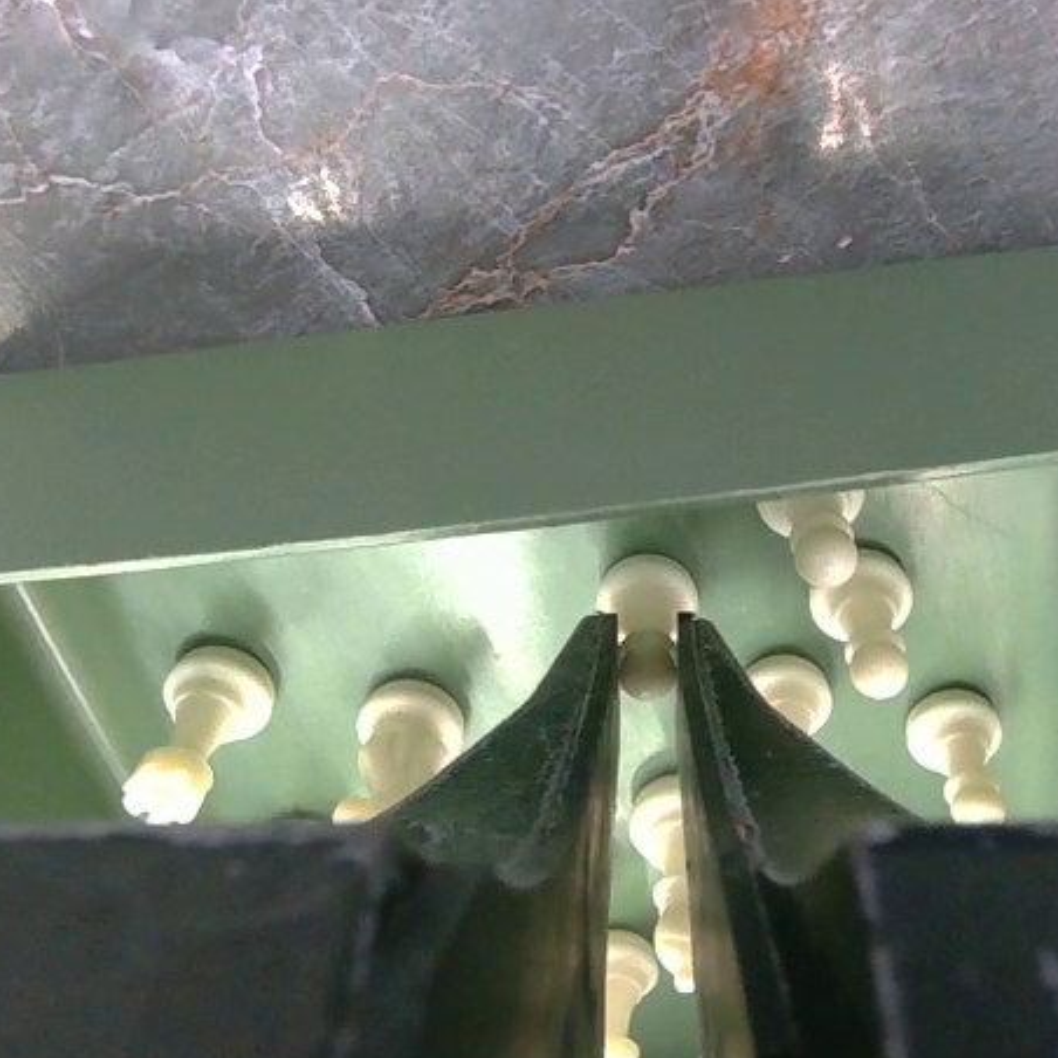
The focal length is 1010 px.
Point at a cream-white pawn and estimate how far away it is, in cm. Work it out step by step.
Position in the image: (951, 724)
Opposite edges: (917, 759), (994, 755)
Span in the image = √((994 − 917)² + (759 − 755)²) = 77 px
Actual span ≈ 1.3 cm
Depth = focal length × actual span ÷ span in the image = 1010 × 1.3 ÷ 77 = 17.1 cm
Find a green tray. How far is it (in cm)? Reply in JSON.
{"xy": [356, 502], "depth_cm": 9.2}
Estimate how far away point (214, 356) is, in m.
0.14
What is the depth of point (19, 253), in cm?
13.6
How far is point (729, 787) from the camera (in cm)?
8.4
